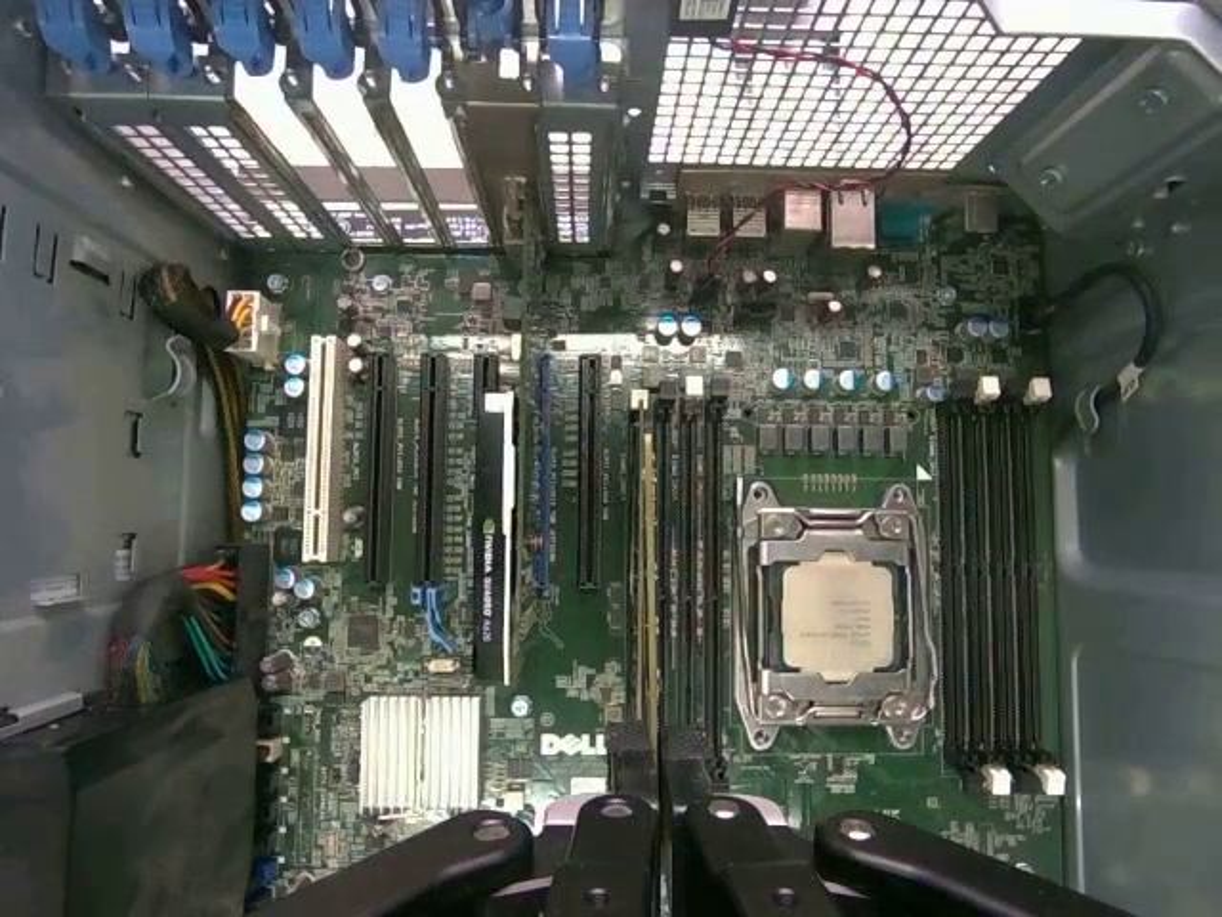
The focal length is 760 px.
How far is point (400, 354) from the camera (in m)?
0.300
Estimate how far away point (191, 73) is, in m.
0.192
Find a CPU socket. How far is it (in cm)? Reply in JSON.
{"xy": [837, 621], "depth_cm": 28.9}
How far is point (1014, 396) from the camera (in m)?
0.290
